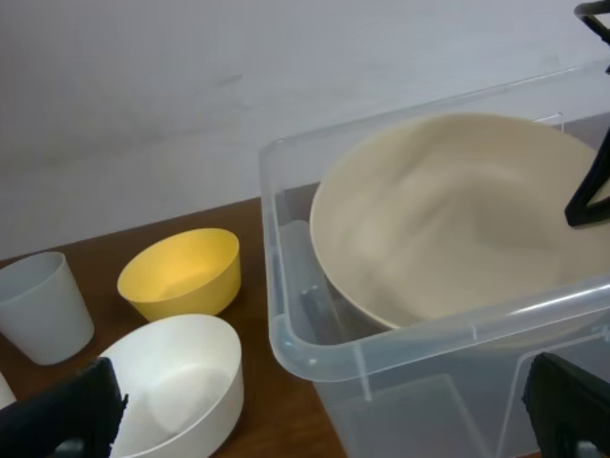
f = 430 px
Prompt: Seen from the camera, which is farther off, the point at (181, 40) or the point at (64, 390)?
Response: the point at (181, 40)

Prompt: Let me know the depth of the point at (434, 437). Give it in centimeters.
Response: 20.6 centimeters

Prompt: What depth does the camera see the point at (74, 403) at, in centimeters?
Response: 8.1 centimeters

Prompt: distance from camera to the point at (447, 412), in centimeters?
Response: 19.3 centimeters

